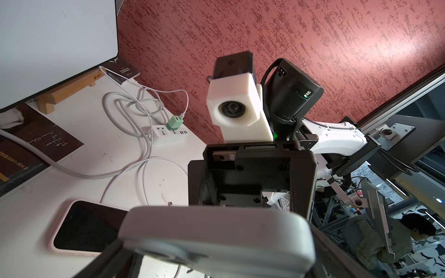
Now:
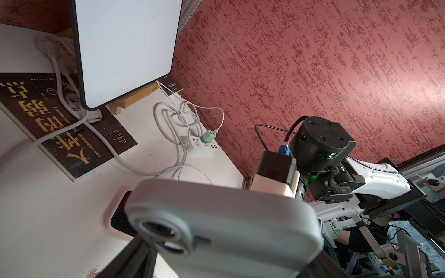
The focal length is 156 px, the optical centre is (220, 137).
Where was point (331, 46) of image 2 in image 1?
[290, 7]
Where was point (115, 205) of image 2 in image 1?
[59, 221]
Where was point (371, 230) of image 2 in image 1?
[340, 185]
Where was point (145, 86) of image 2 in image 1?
[83, 74]
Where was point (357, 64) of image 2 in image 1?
[317, 25]
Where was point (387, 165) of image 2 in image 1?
[346, 123]
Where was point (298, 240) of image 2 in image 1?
on the gripper
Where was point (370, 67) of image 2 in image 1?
[329, 27]
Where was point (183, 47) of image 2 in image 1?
[130, 23]
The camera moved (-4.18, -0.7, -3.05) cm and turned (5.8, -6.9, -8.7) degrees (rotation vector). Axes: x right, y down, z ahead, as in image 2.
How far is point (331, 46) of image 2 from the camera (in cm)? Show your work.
In image 1: (290, 7)
Lens distortion: small, but non-square pixels can throw off triangulation
Depth by eye ~ 57.1 cm
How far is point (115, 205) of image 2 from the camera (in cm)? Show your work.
In image 1: (59, 221)
Lens distortion: small, but non-square pixels can throw off triangulation
Depth by eye ~ 29.1 cm
